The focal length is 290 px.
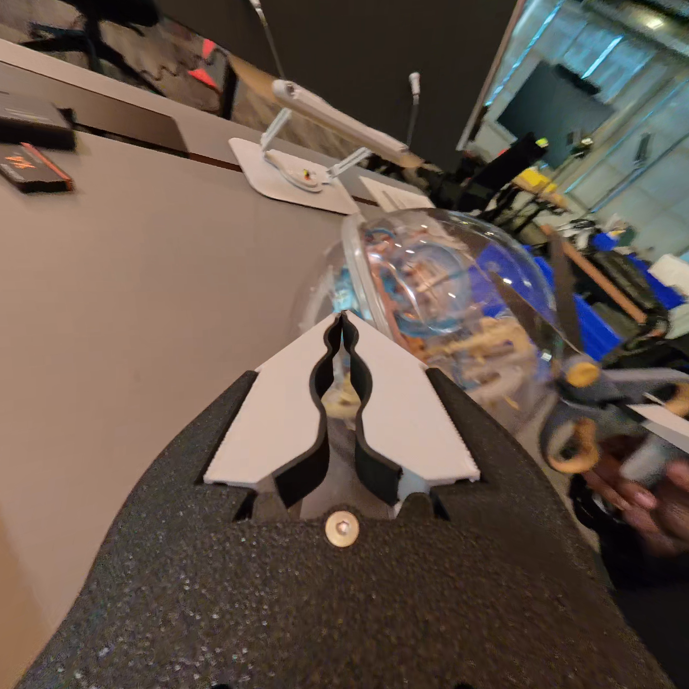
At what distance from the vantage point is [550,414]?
208 mm

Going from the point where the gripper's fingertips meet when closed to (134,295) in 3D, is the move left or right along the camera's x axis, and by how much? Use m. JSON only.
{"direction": "left", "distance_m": 0.185}

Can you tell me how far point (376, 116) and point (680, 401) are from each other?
468 millimetres

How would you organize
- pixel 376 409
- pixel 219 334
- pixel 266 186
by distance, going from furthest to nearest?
pixel 266 186 > pixel 219 334 > pixel 376 409

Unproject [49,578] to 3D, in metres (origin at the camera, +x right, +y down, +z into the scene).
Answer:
(-0.148, 0.118, 0.145)

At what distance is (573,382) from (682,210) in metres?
7.63

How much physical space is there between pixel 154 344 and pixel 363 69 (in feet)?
1.41

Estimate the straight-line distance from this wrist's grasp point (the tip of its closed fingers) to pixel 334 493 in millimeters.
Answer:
163

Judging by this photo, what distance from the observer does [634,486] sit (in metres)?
0.24

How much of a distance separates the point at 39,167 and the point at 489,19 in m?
0.60

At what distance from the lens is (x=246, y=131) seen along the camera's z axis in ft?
1.83

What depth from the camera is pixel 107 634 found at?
0.132ft

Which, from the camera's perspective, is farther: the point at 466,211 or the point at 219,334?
the point at 466,211

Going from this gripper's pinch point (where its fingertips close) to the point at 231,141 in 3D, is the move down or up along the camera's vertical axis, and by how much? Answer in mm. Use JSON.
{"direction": "up", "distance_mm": 330}

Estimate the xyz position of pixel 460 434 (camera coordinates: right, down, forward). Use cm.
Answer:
(3.0, 2.3, 7.4)

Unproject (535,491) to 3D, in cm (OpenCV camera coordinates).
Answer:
(4.1, 3.2, 6.2)

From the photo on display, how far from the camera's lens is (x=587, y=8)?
4.88 meters

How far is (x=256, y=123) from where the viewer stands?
233.8 cm

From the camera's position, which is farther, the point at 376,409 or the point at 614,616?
the point at 376,409

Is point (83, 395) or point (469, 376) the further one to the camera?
point (83, 395)

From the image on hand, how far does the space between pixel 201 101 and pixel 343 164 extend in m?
2.38

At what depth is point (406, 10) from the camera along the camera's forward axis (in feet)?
1.21

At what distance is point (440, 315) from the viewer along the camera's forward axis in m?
0.16

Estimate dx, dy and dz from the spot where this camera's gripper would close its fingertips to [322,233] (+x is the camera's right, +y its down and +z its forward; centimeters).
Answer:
(-3.7, -16.6, 31.8)

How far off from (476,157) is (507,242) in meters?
2.83

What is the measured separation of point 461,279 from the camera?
0.17 meters

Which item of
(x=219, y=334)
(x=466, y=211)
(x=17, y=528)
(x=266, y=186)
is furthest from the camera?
(x=466, y=211)
